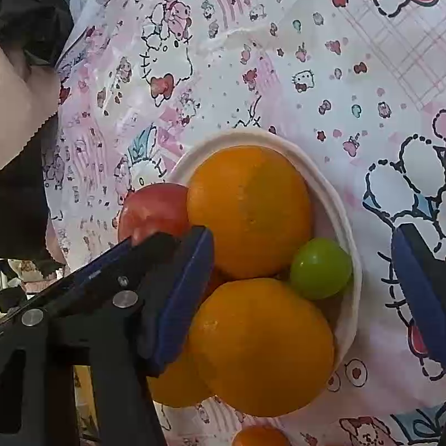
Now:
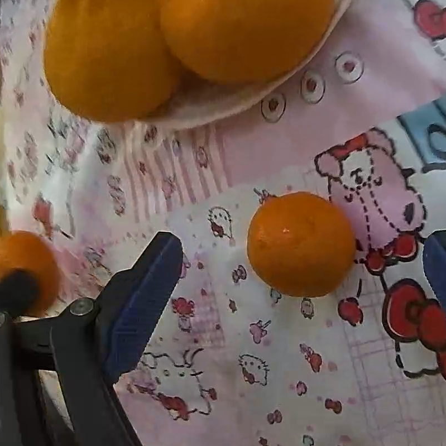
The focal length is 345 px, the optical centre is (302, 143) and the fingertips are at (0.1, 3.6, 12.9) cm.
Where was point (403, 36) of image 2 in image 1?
[398, 355]
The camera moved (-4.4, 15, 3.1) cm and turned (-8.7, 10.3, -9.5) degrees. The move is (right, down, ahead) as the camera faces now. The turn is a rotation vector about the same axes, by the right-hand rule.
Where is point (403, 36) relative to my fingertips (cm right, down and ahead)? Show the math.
Match in image 1: (398, 355)
Lens distortion: too large to triangulate
Depth ≈ 15.5 cm
Right of the camera ≈ 4.9 cm
Down from the camera ≈ -5.1 cm
From the fingertips = (right, down, depth) − fingertips = (4.9, -5.1, 15.5) − (0.1, 3.6, 12.9) = (4.8, -8.7, 2.6) cm
Is that point where the fingertips would close? no
